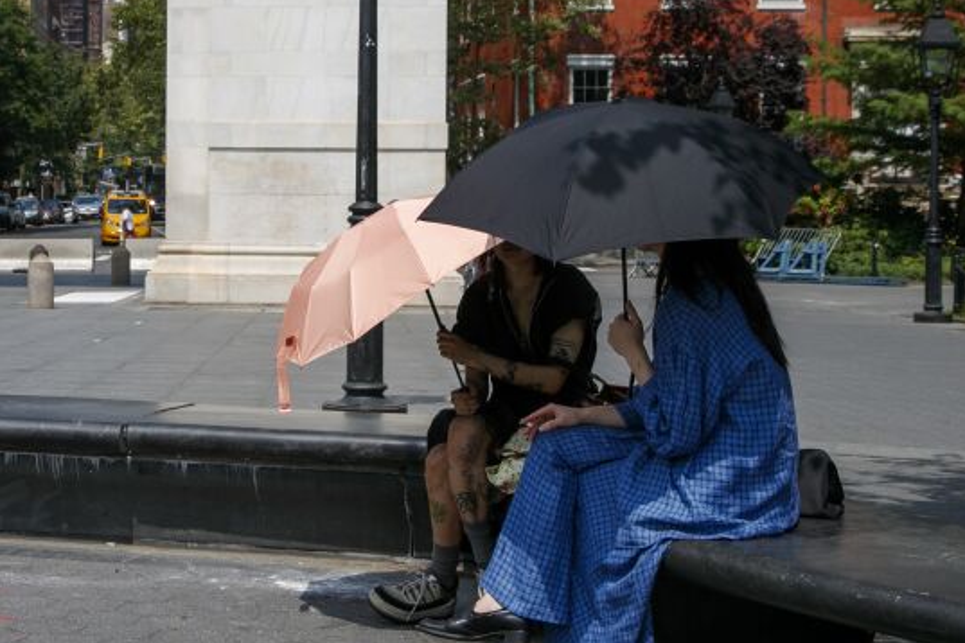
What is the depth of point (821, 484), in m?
6.156
